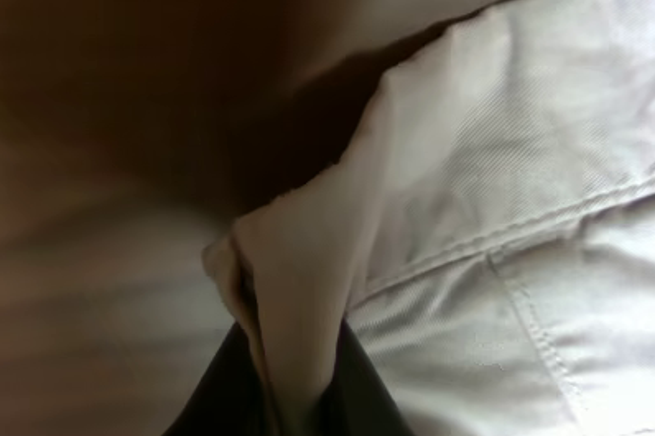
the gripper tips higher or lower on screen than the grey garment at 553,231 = lower
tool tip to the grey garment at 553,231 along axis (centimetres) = 1.6
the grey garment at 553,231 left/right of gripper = right
